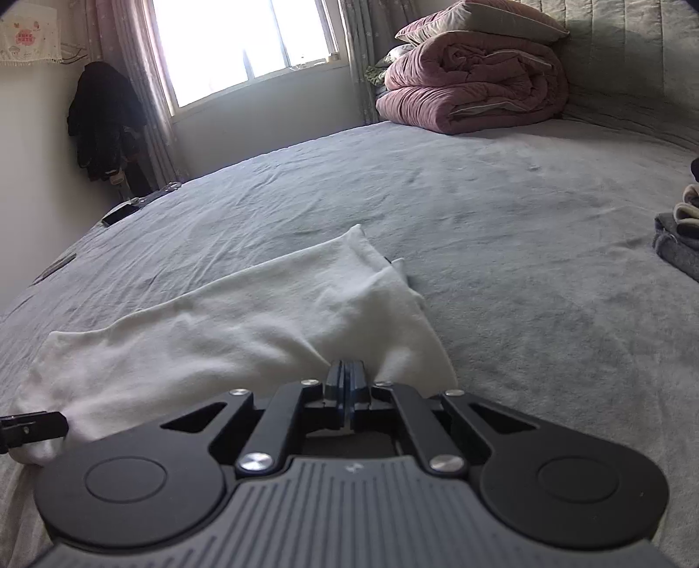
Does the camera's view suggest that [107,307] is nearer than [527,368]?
No

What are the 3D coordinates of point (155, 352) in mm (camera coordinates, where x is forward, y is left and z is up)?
(209, 147, -47)

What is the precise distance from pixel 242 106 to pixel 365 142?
5.769ft

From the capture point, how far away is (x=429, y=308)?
208mm

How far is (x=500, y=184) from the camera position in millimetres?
378

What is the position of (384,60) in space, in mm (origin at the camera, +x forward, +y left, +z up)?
(1707, -213, 1479)

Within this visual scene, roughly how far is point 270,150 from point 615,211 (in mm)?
2416

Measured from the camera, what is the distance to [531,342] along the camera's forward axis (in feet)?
0.523

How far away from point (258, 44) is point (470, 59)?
2.094 meters

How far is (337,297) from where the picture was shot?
0.658 feet

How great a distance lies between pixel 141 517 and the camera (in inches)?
1.38

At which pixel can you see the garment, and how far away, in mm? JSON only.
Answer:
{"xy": [261, 314], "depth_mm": 215}

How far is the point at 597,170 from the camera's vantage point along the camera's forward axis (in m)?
0.364

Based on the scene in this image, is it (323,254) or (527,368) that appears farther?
(323,254)

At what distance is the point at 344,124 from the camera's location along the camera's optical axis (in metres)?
2.219

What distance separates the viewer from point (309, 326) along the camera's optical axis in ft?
0.623

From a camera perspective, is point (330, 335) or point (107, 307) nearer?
point (330, 335)

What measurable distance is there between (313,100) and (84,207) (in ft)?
6.194
